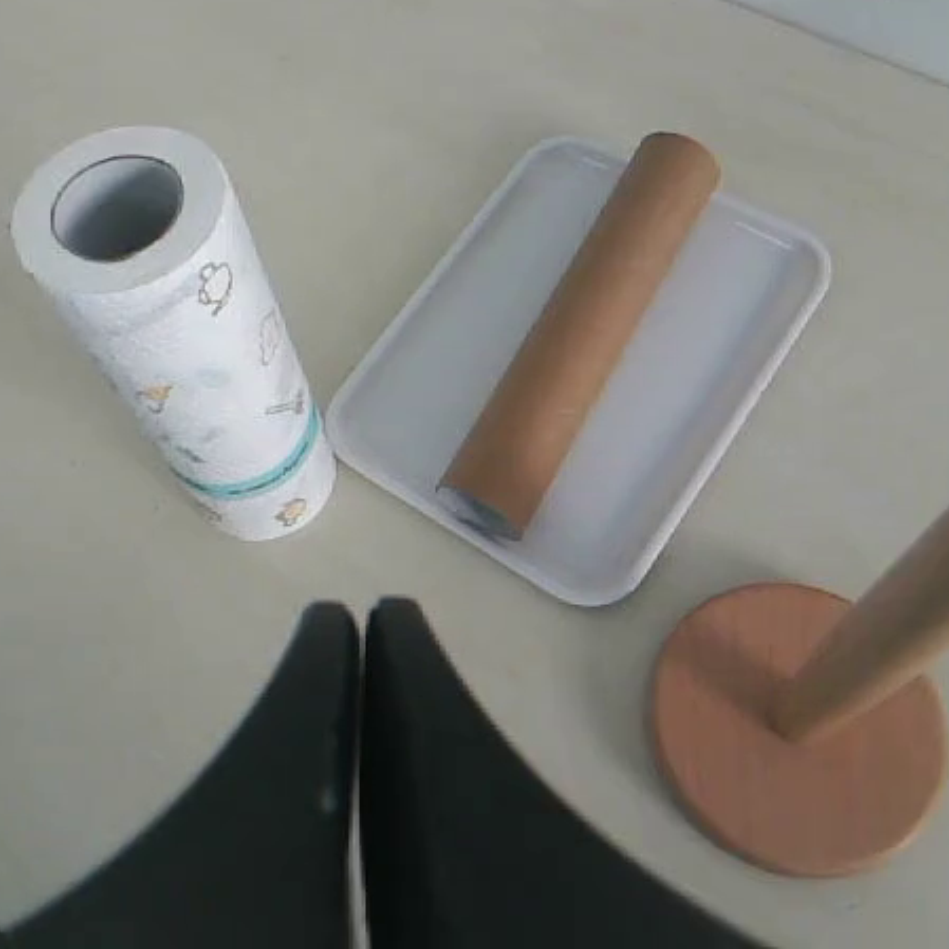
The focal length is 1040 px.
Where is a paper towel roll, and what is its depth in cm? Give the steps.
Pixel: (129, 229)
Edge pixels: (116, 385), (265, 278)
Apparent size = √((265 - 116)² + (385 - 278)²) = 183 px
Real size ≈ 7.6 cm
Depth = focal length · real size / apparent size = 1040 · 7.6 / 183 = 43.2 cm
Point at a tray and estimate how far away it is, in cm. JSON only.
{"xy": [732, 309], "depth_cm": 59.8}
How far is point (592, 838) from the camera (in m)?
0.073
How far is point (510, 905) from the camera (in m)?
0.063
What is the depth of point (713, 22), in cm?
70.5
